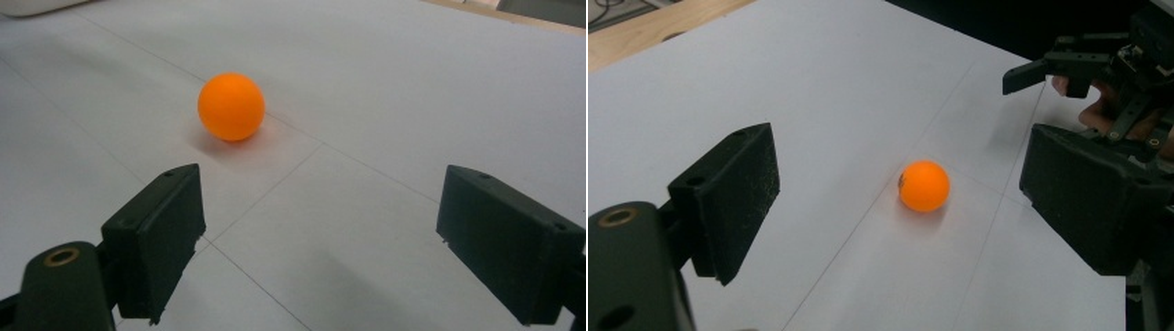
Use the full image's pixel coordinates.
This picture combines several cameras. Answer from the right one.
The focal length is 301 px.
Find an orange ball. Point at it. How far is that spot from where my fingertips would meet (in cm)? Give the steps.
Where the fingertips would meet: pixel (893, 152), depth ~ 10.8 cm
Orange ball: pixel (924, 185), depth ~ 22.0 cm
Ahead = object depth - fingertip depth = 22.0 - 10.8 = 11.2 cm
Right of the fingertips ~ 2.7 cm
Down from the fingertips ~ 1.9 cm
Total distance = sqrt(ahead**2 + right**2 + down**2) = sqrt(11.2**2 + 2.7**2 + 1.9**2) = 11.7 cm
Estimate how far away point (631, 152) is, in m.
0.24
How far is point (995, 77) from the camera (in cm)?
38.6
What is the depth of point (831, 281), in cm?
20.2
